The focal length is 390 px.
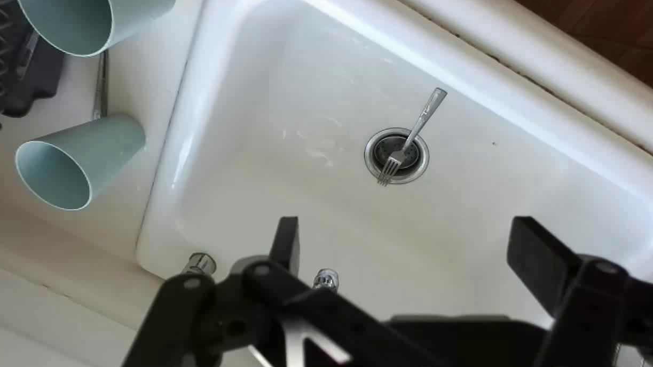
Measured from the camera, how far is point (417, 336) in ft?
0.292

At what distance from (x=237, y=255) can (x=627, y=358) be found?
616 millimetres

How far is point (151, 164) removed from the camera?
0.562 meters

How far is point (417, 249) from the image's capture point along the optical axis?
2.532ft

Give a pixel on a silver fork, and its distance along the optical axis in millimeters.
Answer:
(426, 112), 629 millimeters

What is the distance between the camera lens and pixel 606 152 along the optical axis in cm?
41.2

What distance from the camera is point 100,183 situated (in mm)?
460

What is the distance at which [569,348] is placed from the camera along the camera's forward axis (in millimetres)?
74

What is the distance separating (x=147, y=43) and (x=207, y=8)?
3.86 inches

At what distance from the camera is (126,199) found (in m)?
0.607

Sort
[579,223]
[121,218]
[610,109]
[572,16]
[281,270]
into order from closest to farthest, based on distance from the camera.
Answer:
[281,270]
[610,109]
[579,223]
[121,218]
[572,16]

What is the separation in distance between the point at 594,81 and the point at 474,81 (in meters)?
0.115

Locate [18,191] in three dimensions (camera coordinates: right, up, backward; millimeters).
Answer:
(-497, -13, -640)

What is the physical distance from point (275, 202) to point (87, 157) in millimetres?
355

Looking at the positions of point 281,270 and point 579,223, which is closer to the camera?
point 281,270

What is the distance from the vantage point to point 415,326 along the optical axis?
0.094m

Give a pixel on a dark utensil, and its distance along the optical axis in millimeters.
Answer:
[101,88], 511 millimeters

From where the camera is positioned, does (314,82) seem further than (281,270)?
Yes

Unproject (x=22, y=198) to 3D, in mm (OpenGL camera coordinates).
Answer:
(-495, -24, -646)
